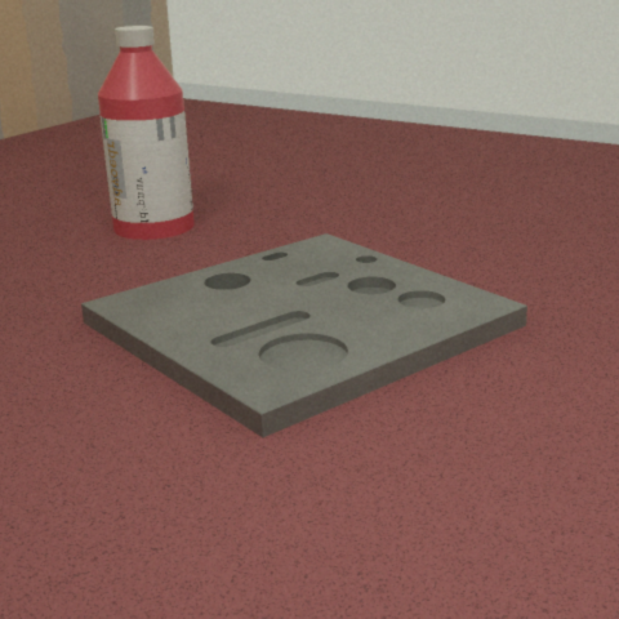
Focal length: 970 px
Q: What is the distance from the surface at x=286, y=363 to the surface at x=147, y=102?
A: 31.1 centimeters.
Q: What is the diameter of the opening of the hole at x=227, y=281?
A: 3.3 centimeters.
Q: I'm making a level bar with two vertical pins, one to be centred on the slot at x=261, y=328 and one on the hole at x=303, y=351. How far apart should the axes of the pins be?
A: 4.5 centimeters.
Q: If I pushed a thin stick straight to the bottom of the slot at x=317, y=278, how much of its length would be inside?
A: 0.4 centimeters.
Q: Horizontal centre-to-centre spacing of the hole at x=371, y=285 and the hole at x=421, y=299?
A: 4.3 centimeters.
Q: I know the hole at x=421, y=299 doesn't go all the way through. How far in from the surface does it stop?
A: 0.5 centimeters.
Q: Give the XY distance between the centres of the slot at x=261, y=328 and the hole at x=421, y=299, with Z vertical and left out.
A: 11.2 centimeters.
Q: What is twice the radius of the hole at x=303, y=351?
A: 5.3 centimeters.
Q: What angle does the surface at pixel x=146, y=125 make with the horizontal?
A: 90 degrees.
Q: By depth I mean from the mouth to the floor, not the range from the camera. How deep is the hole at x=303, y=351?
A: 0.5 centimeters.
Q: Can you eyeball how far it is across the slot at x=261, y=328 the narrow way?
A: 1.7 centimeters.
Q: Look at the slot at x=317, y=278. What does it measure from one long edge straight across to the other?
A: 1.5 centimeters.
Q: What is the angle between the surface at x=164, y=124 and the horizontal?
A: 90 degrees.
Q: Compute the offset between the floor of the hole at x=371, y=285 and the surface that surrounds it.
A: 0.8 centimeters.
